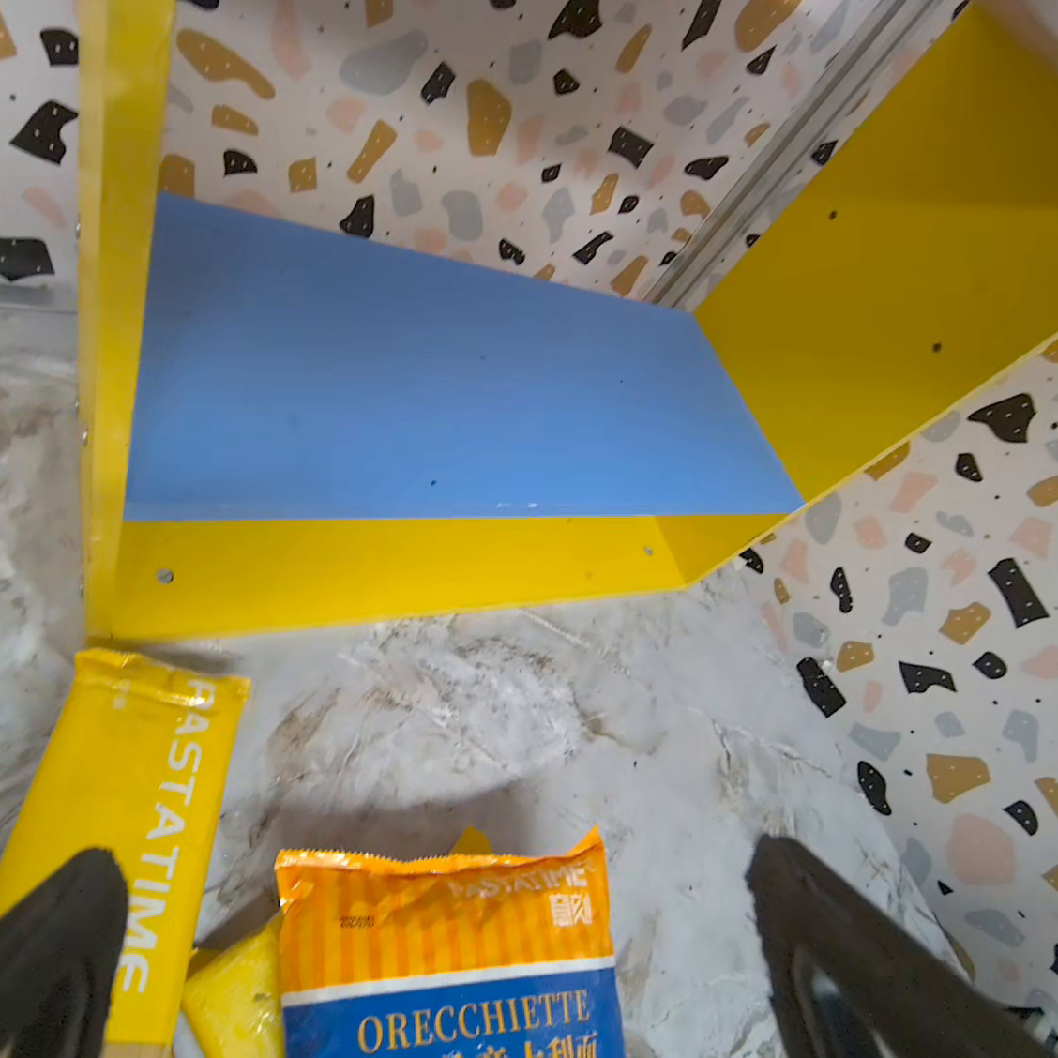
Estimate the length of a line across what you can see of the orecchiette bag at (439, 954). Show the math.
True size ~ 17.1 cm
Opposite edges: (278, 966), (612, 943)
Size in the image = sqrt((612 - 278)**2 + (966 - 943)**2) = 335 px
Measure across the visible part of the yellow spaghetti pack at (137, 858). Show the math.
True size ~ 8.4 cm
Opposite edges: (13, 831), (207, 873)
Size in the image = sqrt((207 - 13)**2 + (873 - 831)**2) = 198 px
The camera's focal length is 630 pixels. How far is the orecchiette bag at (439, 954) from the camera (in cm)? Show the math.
Distance = focal length * true size / size in the image = 630 * 17.1 / 335 = 32.2 cm
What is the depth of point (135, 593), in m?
0.374
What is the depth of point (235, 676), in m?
0.359
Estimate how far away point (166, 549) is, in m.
0.395
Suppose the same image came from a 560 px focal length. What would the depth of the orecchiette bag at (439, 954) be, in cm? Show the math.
Distance = focal length * true size / size in the image = 560 * 17.1 / 335 = 28.6 cm
